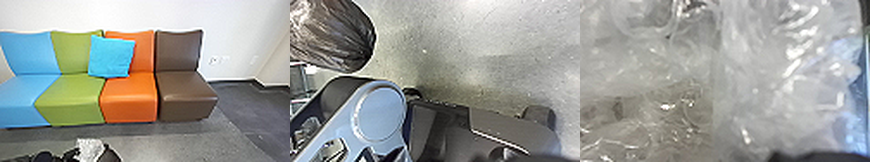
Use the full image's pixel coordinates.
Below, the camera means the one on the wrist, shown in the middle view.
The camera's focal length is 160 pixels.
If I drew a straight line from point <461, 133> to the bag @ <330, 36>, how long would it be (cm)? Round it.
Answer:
Estimated: 43 centimetres.
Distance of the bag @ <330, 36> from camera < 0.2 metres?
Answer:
No.
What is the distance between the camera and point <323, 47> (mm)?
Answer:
The depth is 412 millimetres.
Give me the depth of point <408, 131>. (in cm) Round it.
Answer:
That's 58 centimetres.
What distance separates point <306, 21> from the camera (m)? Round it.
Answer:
0.38 metres.
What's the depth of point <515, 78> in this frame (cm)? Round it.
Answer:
Looks like 54 centimetres.
